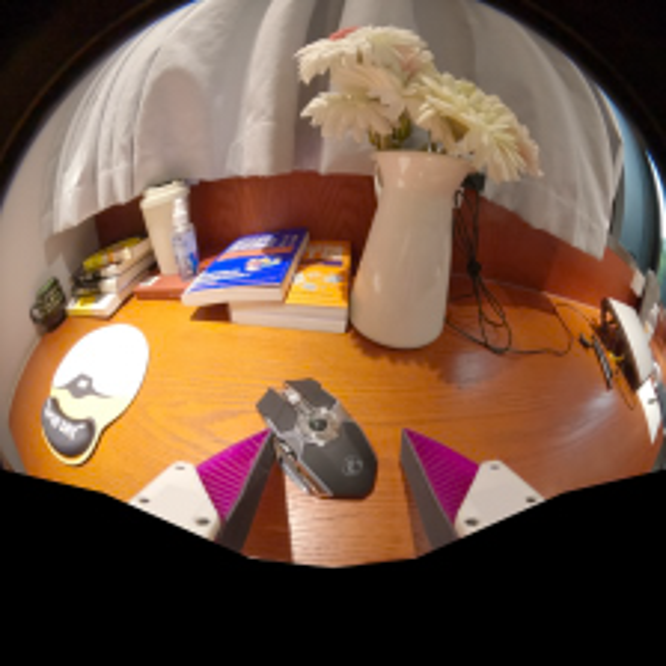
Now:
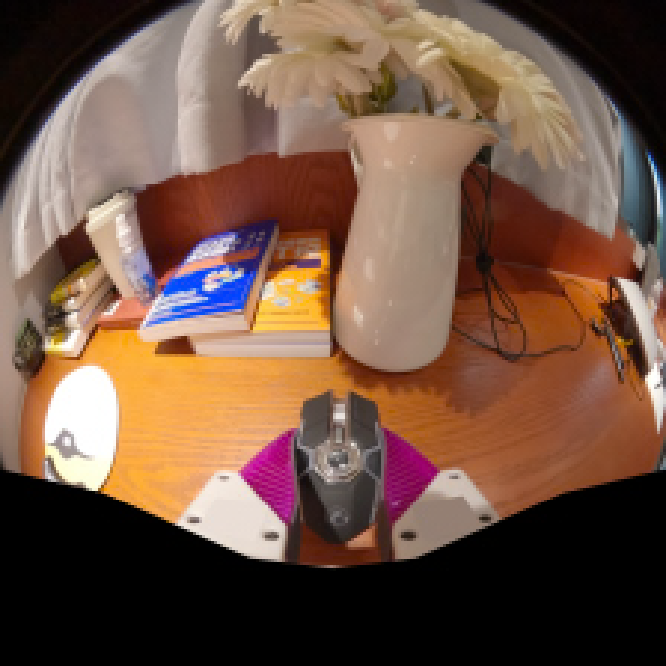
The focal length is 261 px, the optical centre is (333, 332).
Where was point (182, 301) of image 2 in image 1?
[226, 276]
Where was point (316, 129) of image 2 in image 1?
[350, 155]
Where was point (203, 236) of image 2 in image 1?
[242, 233]
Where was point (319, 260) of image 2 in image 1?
[341, 261]
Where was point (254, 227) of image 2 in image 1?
[288, 231]
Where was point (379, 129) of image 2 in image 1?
[396, 160]
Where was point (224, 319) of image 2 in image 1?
[263, 290]
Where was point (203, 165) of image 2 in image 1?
[265, 170]
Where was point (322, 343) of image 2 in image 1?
[341, 320]
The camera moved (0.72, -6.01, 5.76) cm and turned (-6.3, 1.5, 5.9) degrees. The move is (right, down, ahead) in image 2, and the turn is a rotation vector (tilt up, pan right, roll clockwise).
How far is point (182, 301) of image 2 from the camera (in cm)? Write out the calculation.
Match in image 1: (226, 276)
Lens distortion: too large to triangulate
Estimated depth ~ 25.1 cm
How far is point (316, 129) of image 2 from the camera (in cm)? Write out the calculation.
Match in image 1: (350, 155)
Lens distortion: too large to triangulate
Estimated depth ~ 20.5 cm
